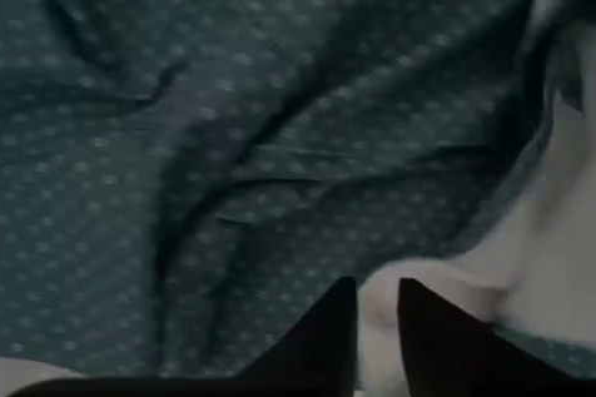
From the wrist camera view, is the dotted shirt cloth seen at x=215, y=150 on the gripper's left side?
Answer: Yep
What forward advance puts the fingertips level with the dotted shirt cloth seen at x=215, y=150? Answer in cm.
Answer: 7.5 centimetres
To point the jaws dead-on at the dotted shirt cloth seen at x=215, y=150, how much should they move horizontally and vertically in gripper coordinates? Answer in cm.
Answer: Left 6.6 centimetres, then up 2.8 centimetres
